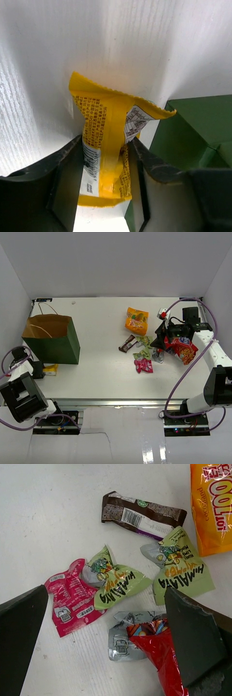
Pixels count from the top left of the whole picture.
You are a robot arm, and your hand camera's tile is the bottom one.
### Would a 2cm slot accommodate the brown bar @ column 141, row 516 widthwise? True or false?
False.

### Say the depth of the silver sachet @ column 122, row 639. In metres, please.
Roughly 0.301m.

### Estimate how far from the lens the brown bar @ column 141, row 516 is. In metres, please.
0.314m or so.

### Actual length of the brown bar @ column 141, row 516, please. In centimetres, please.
It measures roughly 11.7cm.

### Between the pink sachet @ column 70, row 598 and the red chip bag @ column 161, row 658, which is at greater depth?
I think the pink sachet.

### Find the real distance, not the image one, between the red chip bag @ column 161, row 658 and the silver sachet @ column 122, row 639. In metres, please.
~0.083m

